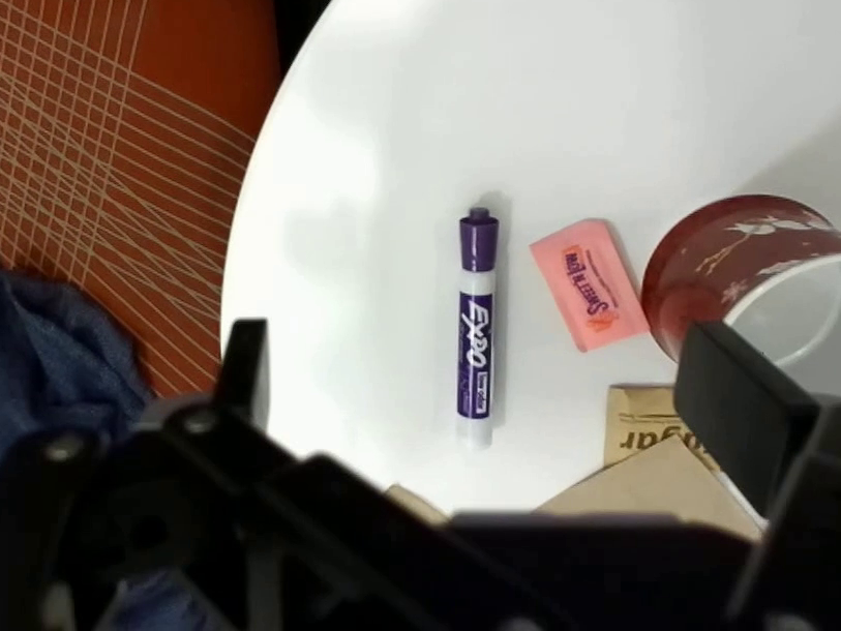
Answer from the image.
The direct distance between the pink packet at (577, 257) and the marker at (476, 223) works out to 53 mm.
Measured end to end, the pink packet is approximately 61 mm.
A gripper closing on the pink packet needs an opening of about 35 mm.
